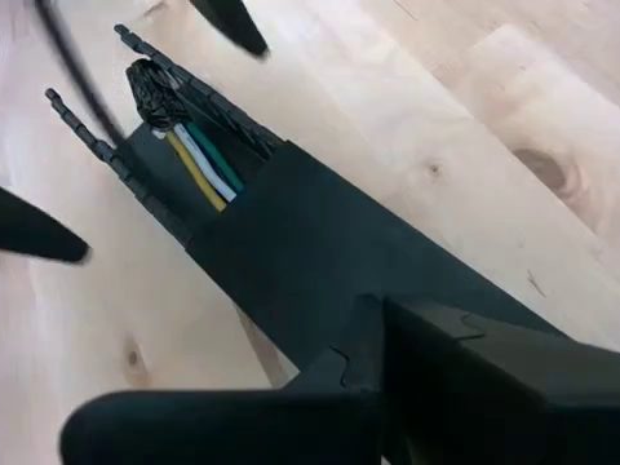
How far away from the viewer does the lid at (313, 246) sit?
12.0 centimetres
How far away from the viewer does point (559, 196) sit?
14.4 centimetres
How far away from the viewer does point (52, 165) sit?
22.4 centimetres
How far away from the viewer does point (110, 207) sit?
20.4 centimetres
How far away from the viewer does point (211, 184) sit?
14.3 centimetres
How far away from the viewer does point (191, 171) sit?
14.7 centimetres
